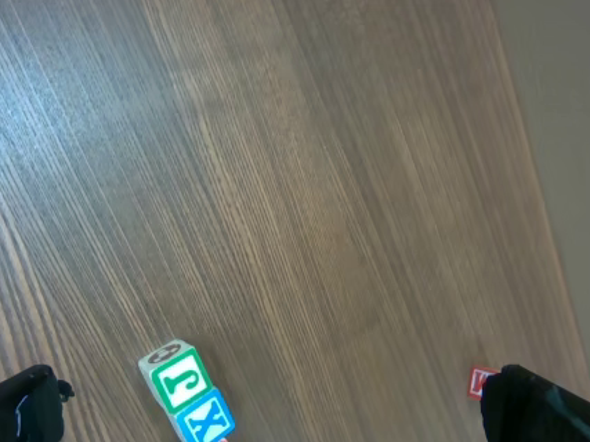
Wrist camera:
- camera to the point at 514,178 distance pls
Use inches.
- 19.4 in
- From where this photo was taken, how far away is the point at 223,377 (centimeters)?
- 30.0 cm
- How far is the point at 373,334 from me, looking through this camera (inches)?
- 14.7 in
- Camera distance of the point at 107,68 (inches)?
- 10.8 in
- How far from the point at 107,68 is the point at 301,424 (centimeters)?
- 28.0 cm
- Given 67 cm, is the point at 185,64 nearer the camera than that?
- yes
